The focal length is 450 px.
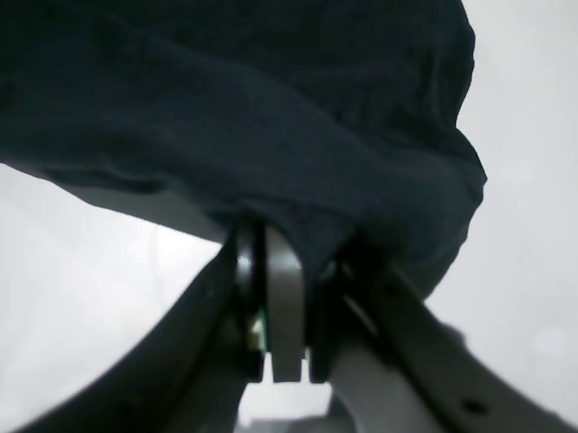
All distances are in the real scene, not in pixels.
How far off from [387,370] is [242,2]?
20.7 cm

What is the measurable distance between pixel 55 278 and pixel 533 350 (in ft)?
0.984

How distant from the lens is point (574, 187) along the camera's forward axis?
0.288 m

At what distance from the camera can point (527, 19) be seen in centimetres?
29.9

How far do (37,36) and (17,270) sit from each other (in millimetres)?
135

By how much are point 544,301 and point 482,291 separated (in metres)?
0.042

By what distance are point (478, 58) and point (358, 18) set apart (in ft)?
0.374

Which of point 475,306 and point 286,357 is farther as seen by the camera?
point 475,306

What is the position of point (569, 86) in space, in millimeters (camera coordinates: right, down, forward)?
(184, -85, 295)

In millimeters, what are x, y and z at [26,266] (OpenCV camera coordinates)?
(-159, 31, 270)

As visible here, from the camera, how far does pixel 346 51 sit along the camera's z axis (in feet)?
0.722

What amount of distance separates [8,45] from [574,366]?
373 millimetres

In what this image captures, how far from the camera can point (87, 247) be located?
0.273m

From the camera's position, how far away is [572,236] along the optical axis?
28.4cm

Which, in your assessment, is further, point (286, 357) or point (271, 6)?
point (271, 6)

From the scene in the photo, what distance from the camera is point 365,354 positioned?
8.0 cm

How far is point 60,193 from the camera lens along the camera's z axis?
0.276 metres

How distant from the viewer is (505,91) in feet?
0.961

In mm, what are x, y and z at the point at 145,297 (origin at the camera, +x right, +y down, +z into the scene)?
(-87, 50, 271)

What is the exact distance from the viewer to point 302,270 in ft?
0.300

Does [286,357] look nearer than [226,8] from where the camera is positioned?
Yes
